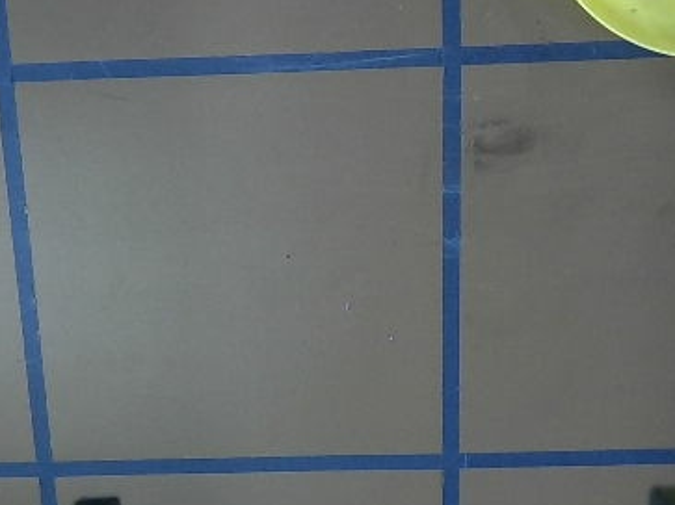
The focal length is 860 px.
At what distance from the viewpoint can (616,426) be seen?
0.52m

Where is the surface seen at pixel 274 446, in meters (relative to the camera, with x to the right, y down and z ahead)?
(-0.038, 0.116, 0.525)

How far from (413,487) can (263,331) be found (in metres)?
0.13

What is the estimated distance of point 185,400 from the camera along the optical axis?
1.694ft

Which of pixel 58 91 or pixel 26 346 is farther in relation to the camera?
pixel 26 346

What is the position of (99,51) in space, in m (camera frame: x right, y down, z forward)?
(-0.129, -0.109, 0.457)

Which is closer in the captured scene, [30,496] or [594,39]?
[594,39]

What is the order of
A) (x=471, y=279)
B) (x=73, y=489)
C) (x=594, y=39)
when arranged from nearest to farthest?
(x=594, y=39), (x=471, y=279), (x=73, y=489)

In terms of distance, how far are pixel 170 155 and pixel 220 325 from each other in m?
0.10

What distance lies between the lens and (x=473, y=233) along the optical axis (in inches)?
19.10

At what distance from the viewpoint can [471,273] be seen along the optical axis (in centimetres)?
49.2

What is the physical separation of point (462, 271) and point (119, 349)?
0.20 m

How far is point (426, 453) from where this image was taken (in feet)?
1.72

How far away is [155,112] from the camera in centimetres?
46.6

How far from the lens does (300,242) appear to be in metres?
0.49

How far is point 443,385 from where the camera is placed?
0.51 m

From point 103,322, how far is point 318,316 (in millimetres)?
126

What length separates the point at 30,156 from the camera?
1.556 feet

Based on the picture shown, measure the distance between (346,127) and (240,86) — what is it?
6.2 centimetres

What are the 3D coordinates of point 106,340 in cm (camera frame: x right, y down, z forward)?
(-13.5, 5.2, 50.6)

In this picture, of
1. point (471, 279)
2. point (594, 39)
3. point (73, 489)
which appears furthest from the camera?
point (73, 489)

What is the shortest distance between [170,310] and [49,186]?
9.9cm

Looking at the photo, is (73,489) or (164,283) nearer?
(164,283)
